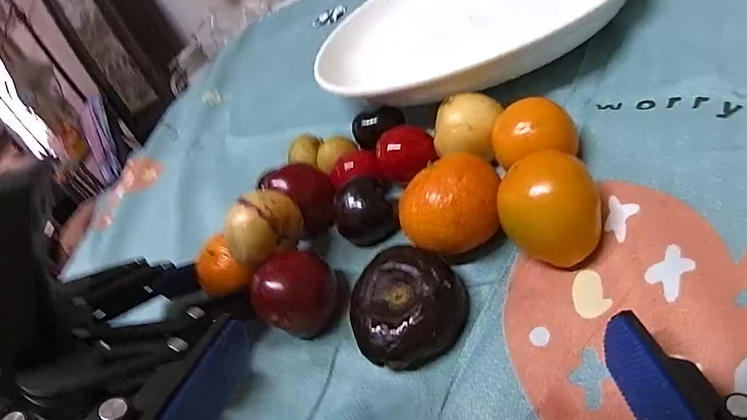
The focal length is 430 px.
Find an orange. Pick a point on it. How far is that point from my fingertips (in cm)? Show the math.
Where the fingertips would meet: at (432, 312), depth: about 12.9 cm
Orange: at (447, 207), depth: about 16.0 cm
Forward = object depth - fingertip depth = 16.0 - 12.9 = 3.1 cm
Right of the fingertips: about 0.6 cm
Down from the fingertips: about -3.2 cm
Straight-line distance = sqrt(forward^2 + right^2 + down^2) = sqrt(3.1^2 + 0.6^2 + (-3.2)^2) = 4.5 cm
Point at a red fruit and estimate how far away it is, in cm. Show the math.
Location: (405, 150)
Edge pixels: (380, 170), (426, 132)
Span in the image = sqrt((426 - 380)^2 + (170 - 132)^2) = 60 px
Real span: about 3.0 cm
Distance = focal length * real span / span in the image = 430 * 3.0 / 60 = 21.5 cm
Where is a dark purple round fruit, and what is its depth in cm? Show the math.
Location: (370, 125)
Edge pixels: (355, 140), (394, 107)
Span in the image = sqrt((394 - 355)^2 + (140 - 107)^2) = 51 px
Real span: about 3.1 cm
Distance = focal length * real span / span in the image = 430 * 3.1 / 51 = 26.1 cm
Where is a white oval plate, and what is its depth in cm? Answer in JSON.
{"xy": [490, 12], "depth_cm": 31.6}
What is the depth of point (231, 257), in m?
0.20
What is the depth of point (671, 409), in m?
0.07
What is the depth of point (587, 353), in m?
0.12
